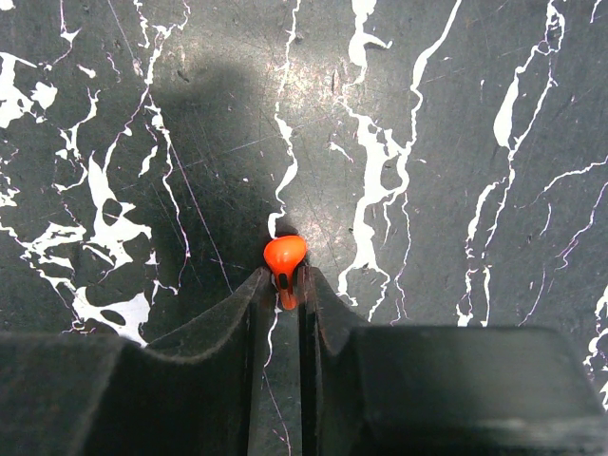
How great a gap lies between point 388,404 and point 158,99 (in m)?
0.12

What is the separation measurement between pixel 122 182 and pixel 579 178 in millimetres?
196

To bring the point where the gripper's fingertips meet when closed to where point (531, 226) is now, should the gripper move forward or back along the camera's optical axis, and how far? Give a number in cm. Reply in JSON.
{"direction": "forward", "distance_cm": 2.5}

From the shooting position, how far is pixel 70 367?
32mm

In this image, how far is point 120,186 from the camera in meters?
0.13

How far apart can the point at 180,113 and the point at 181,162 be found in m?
0.02

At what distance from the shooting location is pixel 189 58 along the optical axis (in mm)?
123

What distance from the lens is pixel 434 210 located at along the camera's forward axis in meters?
0.16

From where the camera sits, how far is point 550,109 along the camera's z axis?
157 millimetres

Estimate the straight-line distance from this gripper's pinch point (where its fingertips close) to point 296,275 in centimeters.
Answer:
0.5

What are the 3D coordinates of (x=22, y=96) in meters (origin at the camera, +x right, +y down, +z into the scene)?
(-0.089, -0.042, 0.116)

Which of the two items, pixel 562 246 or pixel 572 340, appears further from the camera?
pixel 572 340

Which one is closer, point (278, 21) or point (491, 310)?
point (278, 21)

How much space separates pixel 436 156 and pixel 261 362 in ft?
0.35

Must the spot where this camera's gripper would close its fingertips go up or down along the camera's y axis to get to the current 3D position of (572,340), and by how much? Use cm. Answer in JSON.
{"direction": "down", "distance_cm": 4.4}

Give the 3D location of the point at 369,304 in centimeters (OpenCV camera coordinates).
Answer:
(2.9, 3.3, 16.9)

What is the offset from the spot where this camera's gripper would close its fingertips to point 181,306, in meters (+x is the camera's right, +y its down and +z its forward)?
(-0.041, 0.013, 0.001)

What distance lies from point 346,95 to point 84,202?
0.10 metres

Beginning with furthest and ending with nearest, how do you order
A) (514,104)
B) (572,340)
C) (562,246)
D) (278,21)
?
(572,340) > (562,246) > (514,104) > (278,21)

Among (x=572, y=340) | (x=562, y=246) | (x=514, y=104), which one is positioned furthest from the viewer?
(x=572, y=340)

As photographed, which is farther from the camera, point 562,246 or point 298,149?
point 562,246

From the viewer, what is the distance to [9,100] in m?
0.12

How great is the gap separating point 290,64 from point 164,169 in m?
0.06

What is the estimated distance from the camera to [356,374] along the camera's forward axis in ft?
0.14

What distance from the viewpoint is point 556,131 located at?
0.528 ft

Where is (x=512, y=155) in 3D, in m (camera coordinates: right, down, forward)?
(0.090, -0.033, 0.160)

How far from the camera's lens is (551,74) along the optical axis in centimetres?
15.2
